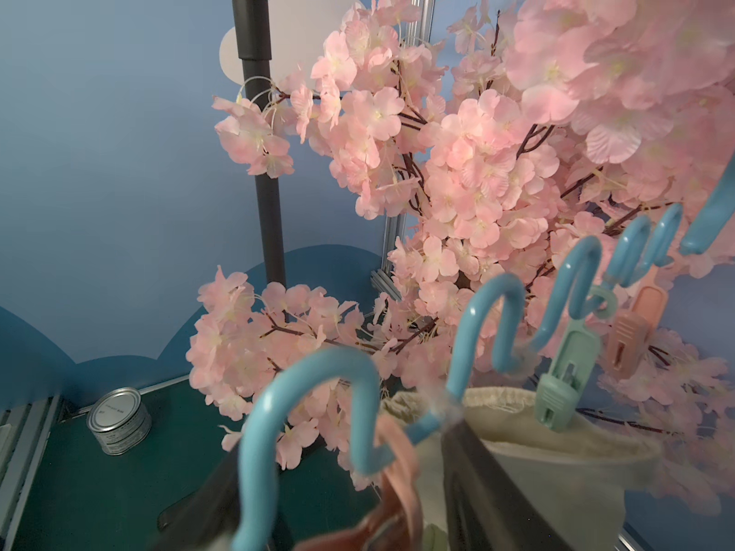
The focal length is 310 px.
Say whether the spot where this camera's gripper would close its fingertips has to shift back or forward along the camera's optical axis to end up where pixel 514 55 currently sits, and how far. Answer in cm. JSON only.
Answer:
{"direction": "forward", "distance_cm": 5.6}

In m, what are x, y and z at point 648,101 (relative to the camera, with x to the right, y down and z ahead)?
(0.119, -0.069, 0.134)

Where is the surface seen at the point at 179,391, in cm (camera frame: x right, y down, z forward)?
(-38.4, 21.9, 62.5)

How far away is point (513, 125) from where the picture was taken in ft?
0.812

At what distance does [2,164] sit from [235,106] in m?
0.429

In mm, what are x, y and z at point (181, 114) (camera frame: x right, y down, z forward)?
(-291, -236, 455)

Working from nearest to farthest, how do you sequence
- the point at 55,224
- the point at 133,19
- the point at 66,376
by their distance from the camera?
1. the point at 133,19
2. the point at 55,224
3. the point at 66,376

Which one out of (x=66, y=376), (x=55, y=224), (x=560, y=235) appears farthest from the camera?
(x=66, y=376)

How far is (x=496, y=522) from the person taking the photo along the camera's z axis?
0.217ft

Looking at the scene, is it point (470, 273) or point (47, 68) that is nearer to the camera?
point (470, 273)

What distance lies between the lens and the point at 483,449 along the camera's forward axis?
0.266ft

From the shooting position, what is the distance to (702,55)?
120 mm

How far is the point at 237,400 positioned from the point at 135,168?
1.387 ft

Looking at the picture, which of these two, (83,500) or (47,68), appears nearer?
(47,68)

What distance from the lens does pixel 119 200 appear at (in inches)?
18.56

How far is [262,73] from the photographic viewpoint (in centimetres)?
24.6

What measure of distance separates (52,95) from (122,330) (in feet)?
1.246

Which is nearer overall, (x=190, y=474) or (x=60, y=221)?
(x=60, y=221)

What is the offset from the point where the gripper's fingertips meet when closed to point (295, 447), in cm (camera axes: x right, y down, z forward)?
(-5.3, 8.0, 15.1)

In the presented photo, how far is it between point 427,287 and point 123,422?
0.543 meters

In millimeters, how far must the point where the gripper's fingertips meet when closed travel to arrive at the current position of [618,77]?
169

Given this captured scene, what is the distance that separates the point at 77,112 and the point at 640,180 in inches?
25.37

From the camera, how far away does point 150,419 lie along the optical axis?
1.836 ft

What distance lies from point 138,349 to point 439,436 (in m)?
0.702

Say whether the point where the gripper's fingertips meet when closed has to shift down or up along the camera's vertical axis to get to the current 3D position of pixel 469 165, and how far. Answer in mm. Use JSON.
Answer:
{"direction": "up", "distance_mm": 127}

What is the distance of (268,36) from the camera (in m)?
0.239

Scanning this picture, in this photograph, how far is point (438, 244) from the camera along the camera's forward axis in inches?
11.58
